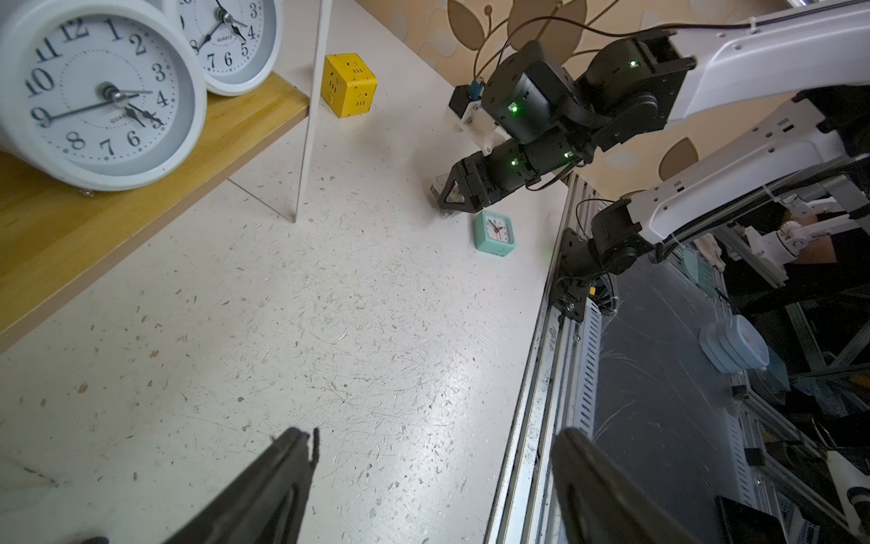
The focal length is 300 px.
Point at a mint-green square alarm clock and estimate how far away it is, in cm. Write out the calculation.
Position in the image: (494, 229)
Opposite edges: (473, 228), (514, 238)
Size in pixels = sqrt((514 - 473)^2 + (238 - 228)^2) = 42 px
Physical size ≈ 7.1 cm
Depth = focal length * physical size / size in pixels = 300 * 7.1 / 42 = 50.7 cm
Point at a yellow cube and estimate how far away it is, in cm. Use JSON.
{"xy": [349, 85], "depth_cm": 43.9}
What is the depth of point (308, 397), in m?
0.299
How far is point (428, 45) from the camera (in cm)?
72.1
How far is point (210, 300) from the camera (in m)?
0.297
